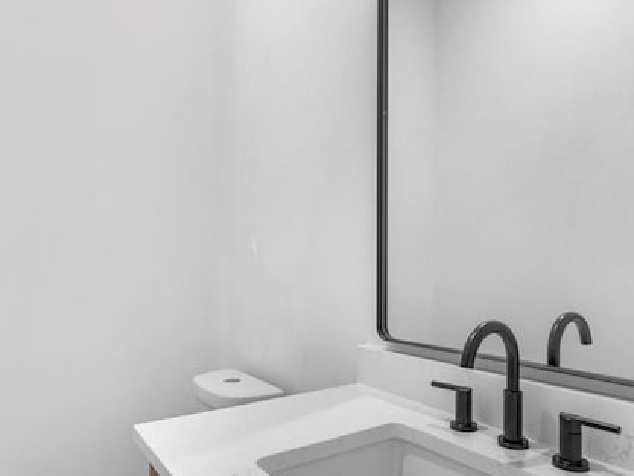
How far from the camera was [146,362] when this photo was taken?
1.74 m

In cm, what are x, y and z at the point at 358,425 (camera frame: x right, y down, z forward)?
(8, 36, 84)

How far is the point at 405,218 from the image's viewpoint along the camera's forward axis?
1093 mm

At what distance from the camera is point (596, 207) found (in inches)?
28.5

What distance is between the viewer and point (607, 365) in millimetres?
682

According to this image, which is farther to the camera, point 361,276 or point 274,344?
point 274,344

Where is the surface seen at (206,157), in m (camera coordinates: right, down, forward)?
(-0.46, -0.33, 1.96)

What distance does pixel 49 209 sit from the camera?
5.28 ft

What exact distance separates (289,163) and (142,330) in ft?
2.84

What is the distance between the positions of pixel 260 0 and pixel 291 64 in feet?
1.24

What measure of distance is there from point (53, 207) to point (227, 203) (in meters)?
0.62

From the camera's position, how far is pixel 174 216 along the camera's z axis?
1.86 meters

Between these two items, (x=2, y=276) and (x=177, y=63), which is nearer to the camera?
(x=2, y=276)

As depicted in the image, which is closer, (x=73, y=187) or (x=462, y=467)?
(x=462, y=467)

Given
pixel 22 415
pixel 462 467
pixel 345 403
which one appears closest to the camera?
pixel 462 467

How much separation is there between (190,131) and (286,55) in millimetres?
574

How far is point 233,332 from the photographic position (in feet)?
5.94

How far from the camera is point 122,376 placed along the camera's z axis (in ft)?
5.52

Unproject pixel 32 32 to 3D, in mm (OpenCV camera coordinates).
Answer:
(-953, -682, 1627)

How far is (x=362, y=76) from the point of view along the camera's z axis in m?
1.25

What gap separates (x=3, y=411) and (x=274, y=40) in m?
1.54

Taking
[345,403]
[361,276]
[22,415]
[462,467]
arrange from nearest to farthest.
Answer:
[462,467] → [345,403] → [361,276] → [22,415]

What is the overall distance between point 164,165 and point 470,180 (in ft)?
4.27
